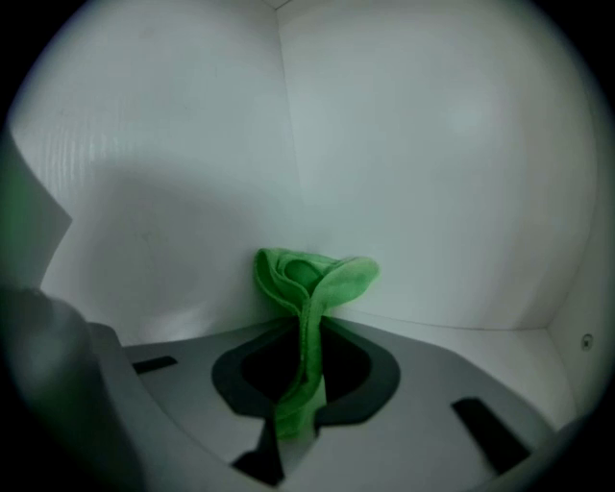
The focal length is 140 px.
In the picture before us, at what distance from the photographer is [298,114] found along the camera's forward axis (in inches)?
4.10

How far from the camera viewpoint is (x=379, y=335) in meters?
0.07

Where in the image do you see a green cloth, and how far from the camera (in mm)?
[312, 284], 110 mm

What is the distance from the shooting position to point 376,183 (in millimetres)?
100

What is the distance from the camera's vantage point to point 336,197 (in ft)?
0.39

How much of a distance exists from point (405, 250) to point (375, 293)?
5.2 cm

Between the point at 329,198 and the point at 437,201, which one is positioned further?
the point at 329,198

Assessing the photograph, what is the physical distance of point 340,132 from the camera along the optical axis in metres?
0.10

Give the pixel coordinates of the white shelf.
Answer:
(461,332)

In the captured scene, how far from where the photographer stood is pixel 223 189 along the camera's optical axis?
0.251 feet

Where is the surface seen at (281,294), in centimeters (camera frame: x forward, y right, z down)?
(10.9, -2.2, 3.8)

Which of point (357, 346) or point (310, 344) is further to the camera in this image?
point (310, 344)

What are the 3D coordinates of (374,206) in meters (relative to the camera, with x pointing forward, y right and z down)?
(0.107, 0.052, -0.031)

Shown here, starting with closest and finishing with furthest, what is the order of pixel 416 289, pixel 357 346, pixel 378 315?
1. pixel 357 346
2. pixel 416 289
3. pixel 378 315

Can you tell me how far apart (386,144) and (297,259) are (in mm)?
109

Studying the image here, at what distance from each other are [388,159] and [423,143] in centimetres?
2.8

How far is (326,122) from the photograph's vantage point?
9.8cm

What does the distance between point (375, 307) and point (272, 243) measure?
0.12 meters

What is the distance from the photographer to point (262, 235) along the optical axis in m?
0.10
